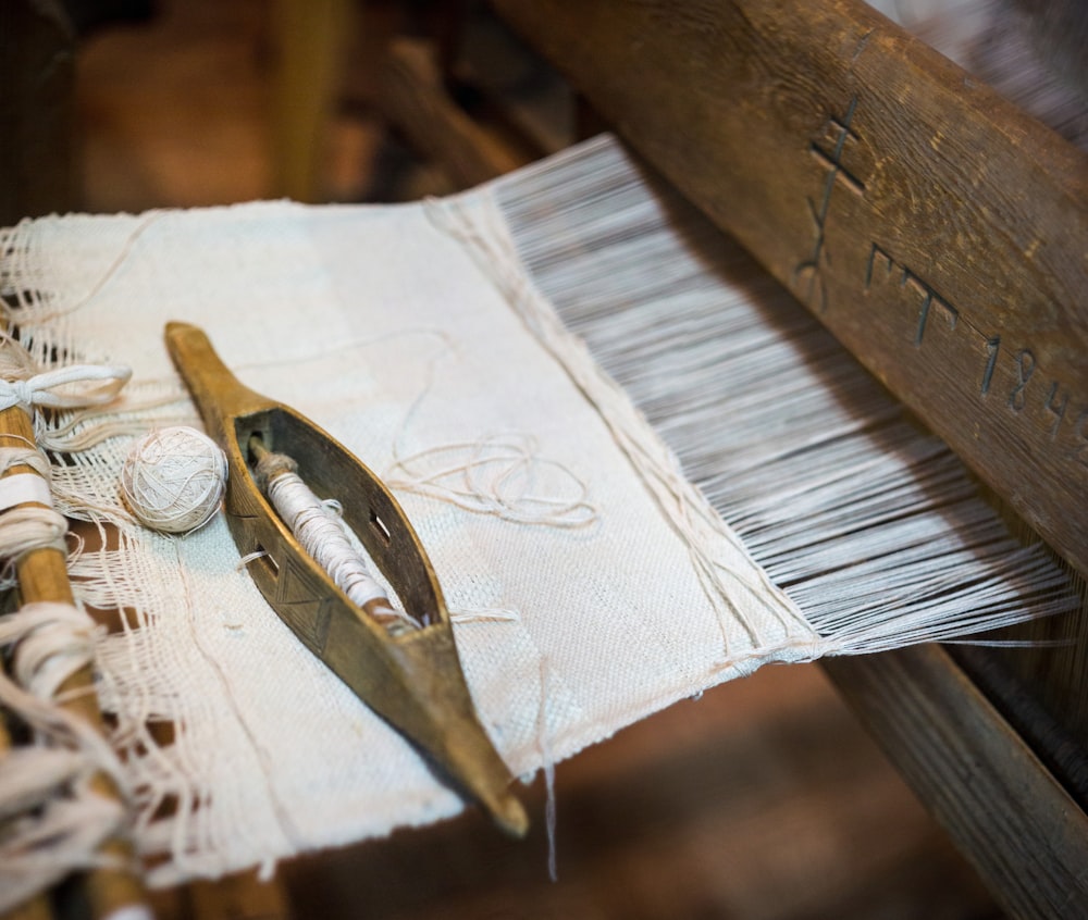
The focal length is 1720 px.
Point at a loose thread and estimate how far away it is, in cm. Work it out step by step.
Location: (547, 773)
Edges: (541, 656), (554, 880)
Size in pixels = sqrt((554 - 541)**2 + (880 - 656)**2) = 224 px
Physical size ~ 9.6 cm
Depth = focal length * physical size / size in pixels = 1720 * 9.6 / 224 = 73.7 cm
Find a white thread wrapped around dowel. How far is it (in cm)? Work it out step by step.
Location: (322, 534)
Edges: (261, 458), (411, 625)
Size in pixels = sqrt((411 - 261)**2 + (625 - 458)**2) = 224 px
Physical size ~ 10.3 cm
Depth = focal length * physical size / size in pixels = 1720 * 10.3 / 224 = 79.1 cm
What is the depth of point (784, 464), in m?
0.921
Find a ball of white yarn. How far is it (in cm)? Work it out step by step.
Location: (174, 480)
Edges: (143, 523), (206, 435)
Size in pixels = sqrt((206 - 143)**2 + (523 - 435)**2) = 108 px
Physical size ~ 5.1 cm
Depth = focal length * physical size / size in pixels = 1720 * 5.1 / 108 = 81.2 cm
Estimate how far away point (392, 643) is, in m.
0.722
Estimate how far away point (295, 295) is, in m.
1.004
